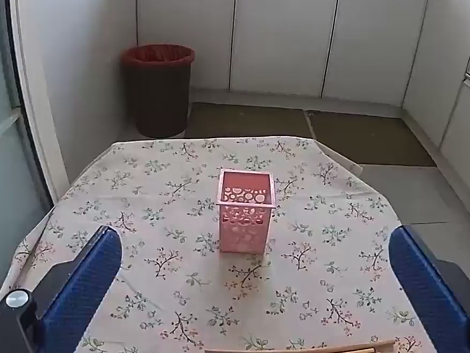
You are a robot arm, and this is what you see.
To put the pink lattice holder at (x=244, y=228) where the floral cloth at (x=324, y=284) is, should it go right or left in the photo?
right
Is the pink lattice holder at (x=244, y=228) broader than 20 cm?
no
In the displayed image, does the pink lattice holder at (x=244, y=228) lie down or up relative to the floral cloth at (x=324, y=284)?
up
